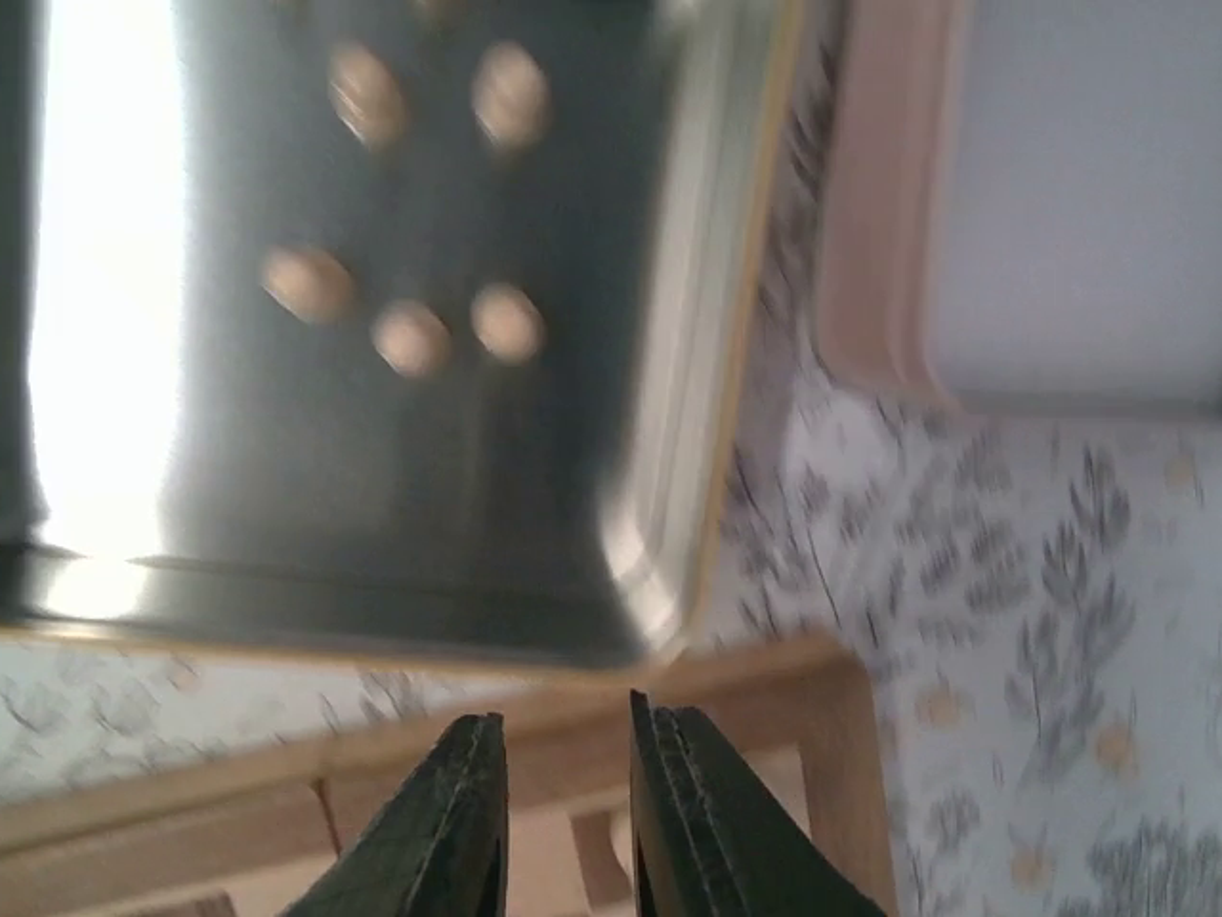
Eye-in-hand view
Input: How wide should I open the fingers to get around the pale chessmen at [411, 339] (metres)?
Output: around 0.019 m
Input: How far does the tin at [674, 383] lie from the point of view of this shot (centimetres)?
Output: around 21.5 cm
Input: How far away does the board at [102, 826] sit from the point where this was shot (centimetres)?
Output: around 20.4 cm
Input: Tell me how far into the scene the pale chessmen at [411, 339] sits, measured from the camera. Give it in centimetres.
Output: around 20.1 cm
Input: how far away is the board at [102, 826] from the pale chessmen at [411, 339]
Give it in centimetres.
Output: around 14.4 cm
